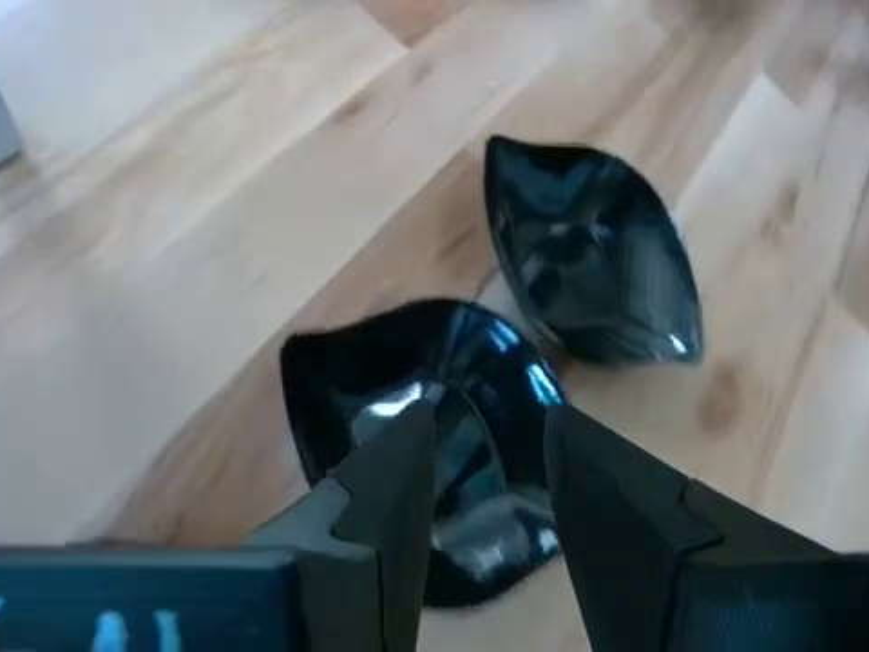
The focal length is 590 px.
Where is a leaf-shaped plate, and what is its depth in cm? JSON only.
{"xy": [589, 254], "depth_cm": 22.1}
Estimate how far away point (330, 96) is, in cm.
22.3
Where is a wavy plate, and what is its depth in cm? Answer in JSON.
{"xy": [404, 370], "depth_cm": 18.7}
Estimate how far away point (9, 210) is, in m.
0.169
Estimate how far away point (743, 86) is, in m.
0.327
